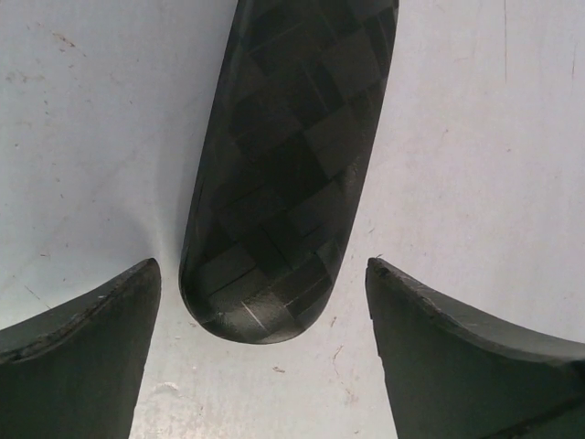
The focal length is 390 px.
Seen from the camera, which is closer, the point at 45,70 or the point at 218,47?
the point at 45,70

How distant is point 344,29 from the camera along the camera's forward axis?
0.135 metres

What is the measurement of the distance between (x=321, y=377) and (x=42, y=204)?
154mm

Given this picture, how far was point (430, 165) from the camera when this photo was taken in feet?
0.731

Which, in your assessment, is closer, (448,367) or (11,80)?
(448,367)

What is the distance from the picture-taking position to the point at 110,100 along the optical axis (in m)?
0.132

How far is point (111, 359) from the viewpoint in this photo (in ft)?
0.324

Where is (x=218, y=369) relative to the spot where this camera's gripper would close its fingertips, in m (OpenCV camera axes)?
(-0.021, 0.049, 0.024)

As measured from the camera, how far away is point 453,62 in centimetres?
22.0

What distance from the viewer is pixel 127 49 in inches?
5.23

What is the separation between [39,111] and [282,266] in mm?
95

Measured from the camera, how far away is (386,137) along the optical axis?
0.202 metres

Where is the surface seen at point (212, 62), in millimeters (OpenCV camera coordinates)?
(-31, -60, 149)

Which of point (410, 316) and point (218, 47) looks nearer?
point (410, 316)

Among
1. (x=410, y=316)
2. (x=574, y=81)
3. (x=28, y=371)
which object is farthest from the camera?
(x=574, y=81)

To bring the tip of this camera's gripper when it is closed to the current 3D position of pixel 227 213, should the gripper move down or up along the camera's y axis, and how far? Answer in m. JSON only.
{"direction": "up", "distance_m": 0.020}

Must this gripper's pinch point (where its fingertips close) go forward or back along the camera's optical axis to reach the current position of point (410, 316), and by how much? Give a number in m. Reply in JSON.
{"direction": "back", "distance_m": 0.044}

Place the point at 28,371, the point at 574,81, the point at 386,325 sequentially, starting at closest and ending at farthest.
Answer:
the point at 28,371 → the point at 386,325 → the point at 574,81

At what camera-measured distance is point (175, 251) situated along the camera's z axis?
153 mm

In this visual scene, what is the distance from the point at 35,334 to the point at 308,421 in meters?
0.166

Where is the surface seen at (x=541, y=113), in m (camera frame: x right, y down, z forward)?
(0.165, -0.070, 0.271)

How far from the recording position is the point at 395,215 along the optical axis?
21.5 cm

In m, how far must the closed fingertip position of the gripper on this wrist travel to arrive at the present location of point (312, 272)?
0.020

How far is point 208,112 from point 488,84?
175mm

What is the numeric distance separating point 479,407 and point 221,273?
8.2 cm

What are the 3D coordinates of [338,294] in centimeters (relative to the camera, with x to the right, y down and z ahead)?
(2.3, 3.8, 20.2)
